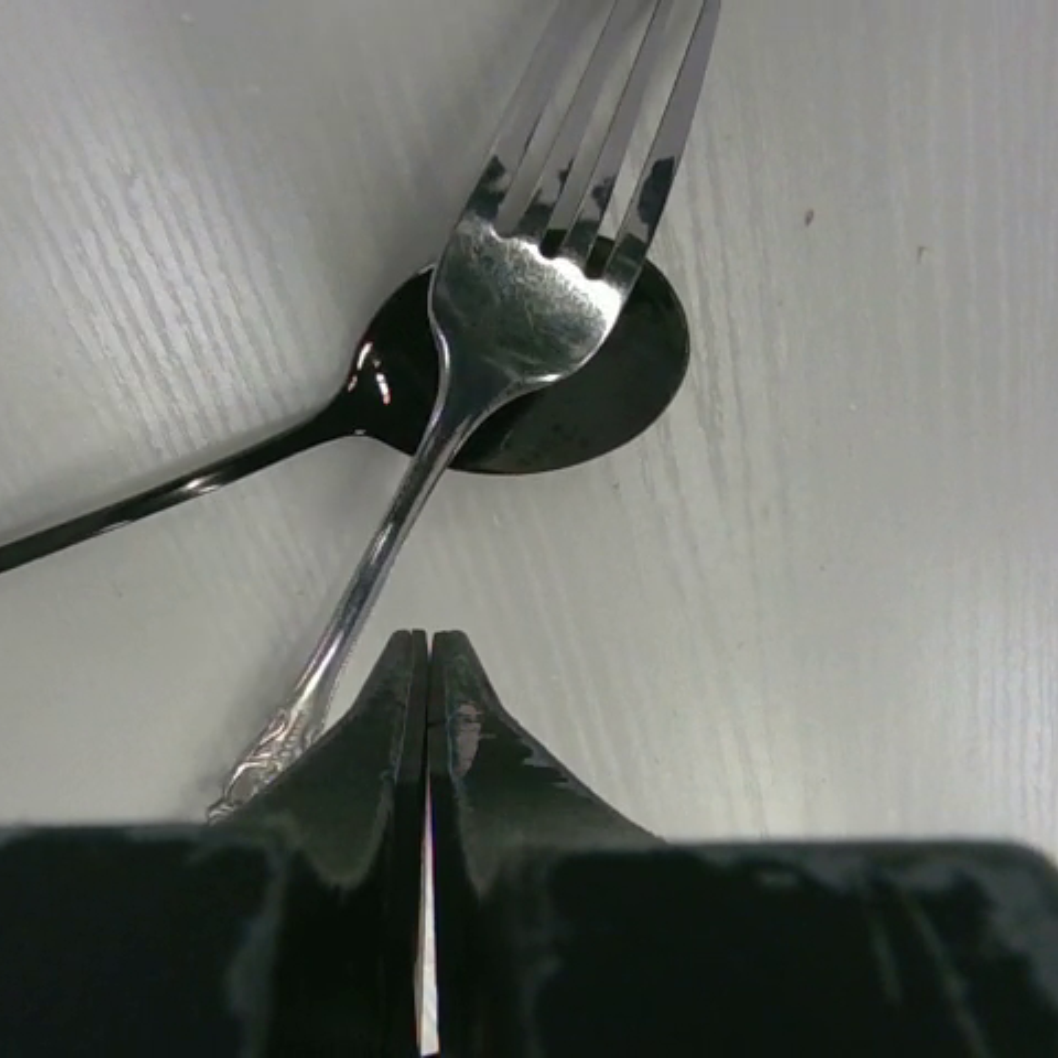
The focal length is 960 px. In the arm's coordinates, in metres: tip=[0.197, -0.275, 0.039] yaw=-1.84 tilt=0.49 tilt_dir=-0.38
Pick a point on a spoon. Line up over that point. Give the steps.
Spoon: pixel (574, 419)
Going straight down, the gripper lands at: (422, 574)
Gap right in the image ≈ 0.023 m
Gap up in the image ≈ 0.034 m
Image right, in the arm's axes = (cos(yaw), sin(yaw)) = (cos(-1.84), sin(-1.84)) = (-0.266, -0.964)
Image up, in the arm's axes = (-sin(yaw), cos(yaw)) = (0.964, -0.266)
Move = gap right · image right + gap up · image up = 0.023 · (-0.266, -0.964) + 0.034 · (0.964, -0.266) = (0.027, -0.031) m
Goal = tip + move = (0.197, -0.275) + (0.027, -0.031) = (0.224, -0.306) m
Distance to move = √(0.027² + (-0.031)²) = 0.041 m
Lined up to begin with (within 0.02 m)? 0.041 ≥ 0.02, so no
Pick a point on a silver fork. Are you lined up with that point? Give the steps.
Silver fork: pixel (527, 292)
Going straight down, the gripper lands at: (422, 574)
Gap right in the image ≈ 0.014 m
Gap up in the image ≈ 0.055 m
Image right, in the arm's axes = (cos(yaw), sin(yaw)) = (cos(-1.84), sin(-1.84)) = (-0.266, -0.964)
Image up, in the arm's axes = (-sin(yaw), cos(yaw)) = (0.964, -0.266)
Move = gap right · image right + gap up · image up = 0.014 · (-0.266, -0.964) + 0.055 · (0.964, -0.266) = (0.049, -0.028) m
Goal = tip + move = (0.197, -0.275) + (0.049, -0.028) = (0.246, -0.303) m
Distance to move = √(0.049² + (-0.028)²) = 0.056 m
Lined up (within 0.02 m)? 0.056 ≥ 0.02, so no
